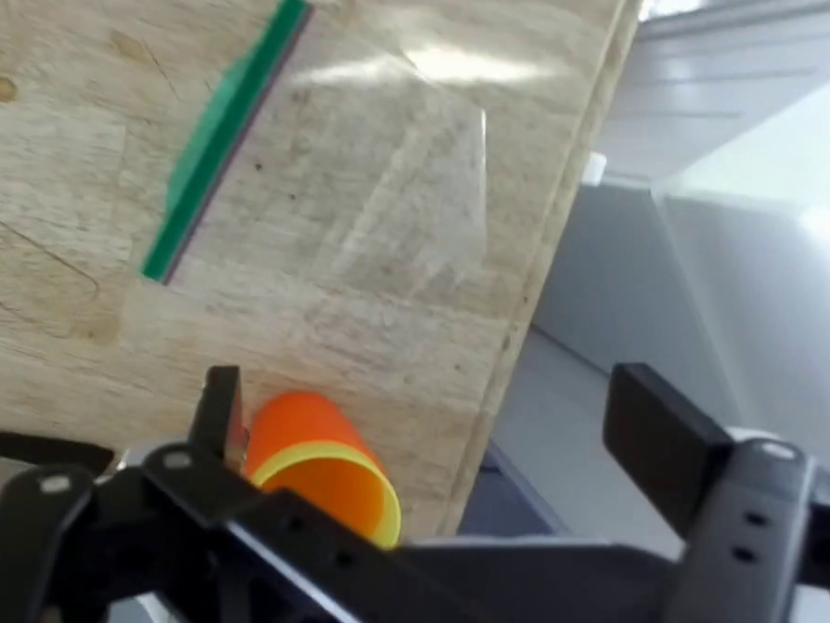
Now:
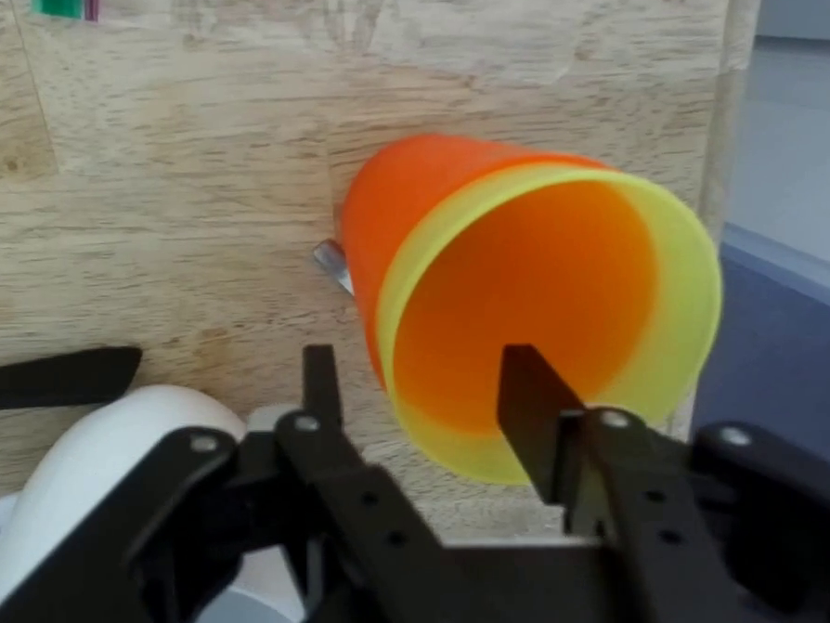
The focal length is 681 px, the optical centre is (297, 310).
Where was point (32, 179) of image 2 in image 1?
[98, 344]
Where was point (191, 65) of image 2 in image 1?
[205, 319]
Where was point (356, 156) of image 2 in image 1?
[274, 391]
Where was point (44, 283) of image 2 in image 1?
[78, 399]
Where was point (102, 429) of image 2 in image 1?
hidden
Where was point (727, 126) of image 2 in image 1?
[476, 442]
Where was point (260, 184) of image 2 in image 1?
hidden
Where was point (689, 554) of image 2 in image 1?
on the gripper
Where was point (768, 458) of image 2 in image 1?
on the gripper
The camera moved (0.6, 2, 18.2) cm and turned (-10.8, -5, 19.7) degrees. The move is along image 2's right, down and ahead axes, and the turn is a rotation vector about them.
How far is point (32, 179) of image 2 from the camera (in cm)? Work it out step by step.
In image 1: (98, 344)
Lens distortion: small
Corrected for the turn = (98, 344) rotated by (10.8, 5, -19.7) degrees = (161, 272)
Parallax in x = 161 - 32 = 129 px
Pixels from centre = 161 - 297 = -136 px
Depth = (focal length * move right - pixels from centre * move ahead) / parallax = (681 * 0.6 - (-136) * 18.2) / 129 = (408.6 - (-2475.2)) / 129 = 2883.8 / 129 = 22.4 cm
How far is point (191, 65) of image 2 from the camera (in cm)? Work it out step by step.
In image 1: (205, 319)
Lens distortion: small
Corrected for the turn = (205, 319) rotated by (10.8, 5, -19.7) degrees = (250, 213)
Parallax in y = 213 - 65 = 148 px
Pixels from centre = 213 - 310 = -97 px
Depth = (focal length * move down - pixels from centre * move ahead) / parallax = (681 * 2 - (-97) * 18.2) / 148 = (1362 - (-1765.4)) / 148 = 3127.4 / 148 = 21.1 cm
